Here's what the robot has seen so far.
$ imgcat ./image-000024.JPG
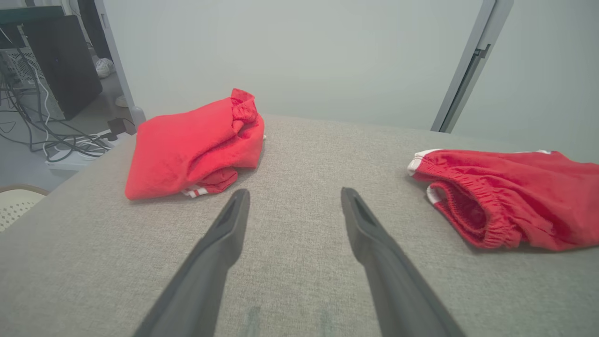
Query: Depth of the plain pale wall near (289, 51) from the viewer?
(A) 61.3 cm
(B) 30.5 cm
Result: A
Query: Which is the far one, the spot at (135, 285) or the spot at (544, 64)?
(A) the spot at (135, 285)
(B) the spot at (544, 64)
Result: B
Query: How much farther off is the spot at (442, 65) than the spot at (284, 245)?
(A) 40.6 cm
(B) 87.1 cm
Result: A
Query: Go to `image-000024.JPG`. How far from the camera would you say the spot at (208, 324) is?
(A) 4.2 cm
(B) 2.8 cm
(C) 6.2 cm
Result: C
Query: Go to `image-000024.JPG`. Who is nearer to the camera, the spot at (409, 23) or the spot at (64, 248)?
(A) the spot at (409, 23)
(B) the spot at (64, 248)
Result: B
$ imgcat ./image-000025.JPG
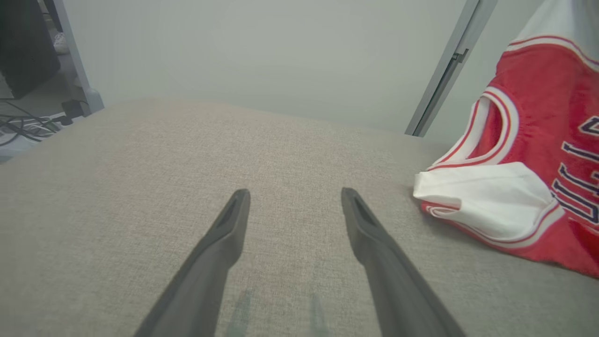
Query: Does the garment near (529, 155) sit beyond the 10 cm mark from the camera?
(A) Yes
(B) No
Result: A
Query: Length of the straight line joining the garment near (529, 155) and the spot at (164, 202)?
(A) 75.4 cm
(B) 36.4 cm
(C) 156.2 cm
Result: B
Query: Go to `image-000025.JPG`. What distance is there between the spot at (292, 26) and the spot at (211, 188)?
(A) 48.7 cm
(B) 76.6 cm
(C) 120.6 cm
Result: A
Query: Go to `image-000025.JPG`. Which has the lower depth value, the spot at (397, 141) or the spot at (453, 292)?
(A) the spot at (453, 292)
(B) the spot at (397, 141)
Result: A
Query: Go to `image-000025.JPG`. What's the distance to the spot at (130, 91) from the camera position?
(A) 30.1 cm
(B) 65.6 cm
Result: B
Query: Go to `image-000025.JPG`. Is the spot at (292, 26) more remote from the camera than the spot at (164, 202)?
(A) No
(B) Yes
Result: B
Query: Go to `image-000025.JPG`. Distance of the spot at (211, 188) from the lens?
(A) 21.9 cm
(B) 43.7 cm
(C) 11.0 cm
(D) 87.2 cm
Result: A
